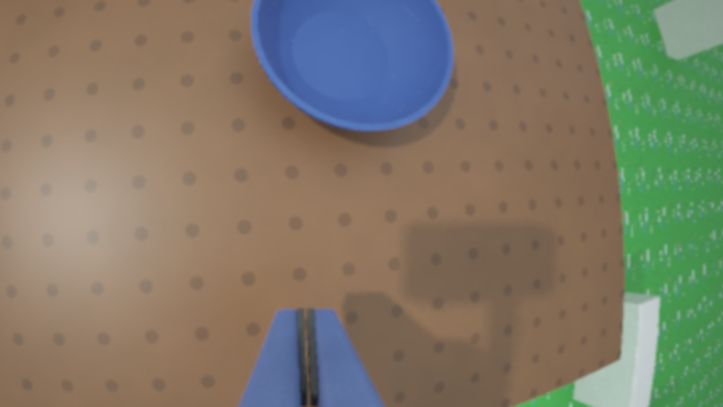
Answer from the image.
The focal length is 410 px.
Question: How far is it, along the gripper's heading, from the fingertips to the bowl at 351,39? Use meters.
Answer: 0.148 m in the pointing direction.

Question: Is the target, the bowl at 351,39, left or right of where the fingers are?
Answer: Right.

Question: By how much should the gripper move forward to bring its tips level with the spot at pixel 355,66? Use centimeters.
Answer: That'd be 13.8 cm.

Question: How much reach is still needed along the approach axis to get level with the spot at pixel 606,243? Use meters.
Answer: I'd say 0.103 m.

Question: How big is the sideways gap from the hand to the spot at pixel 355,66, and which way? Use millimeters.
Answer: My estimate is 33 mm to the right.

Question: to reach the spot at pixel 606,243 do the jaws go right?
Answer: yep

